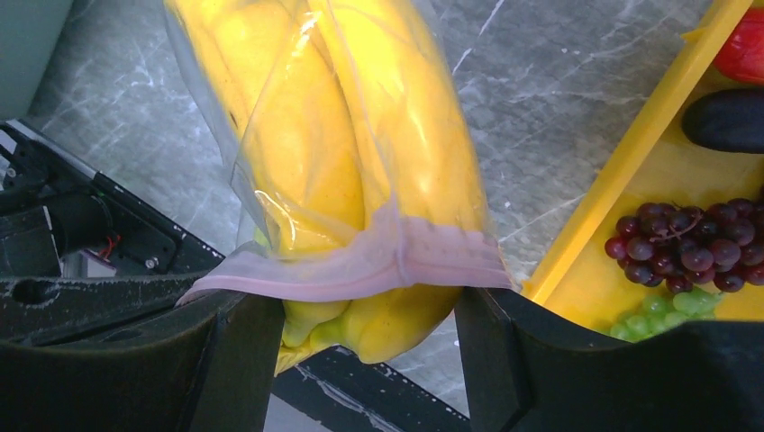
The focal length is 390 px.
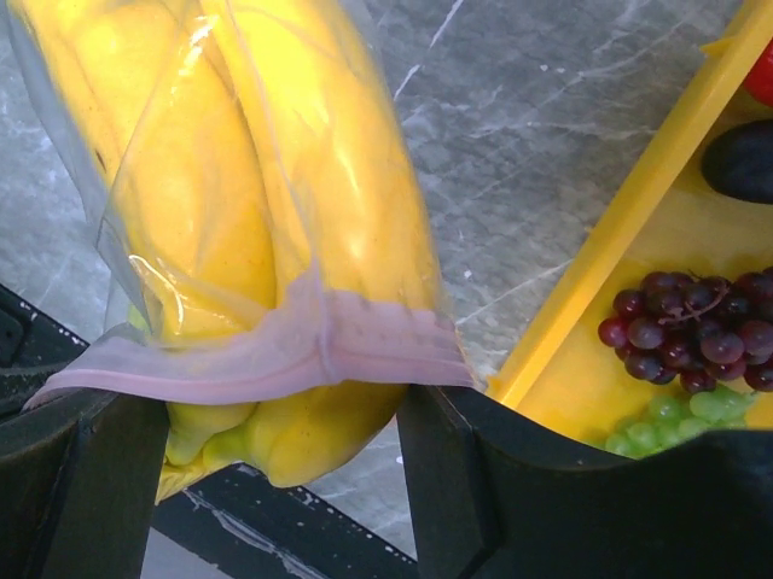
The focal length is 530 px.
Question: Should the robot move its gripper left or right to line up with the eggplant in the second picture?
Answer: right

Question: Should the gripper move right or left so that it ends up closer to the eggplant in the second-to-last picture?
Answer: right

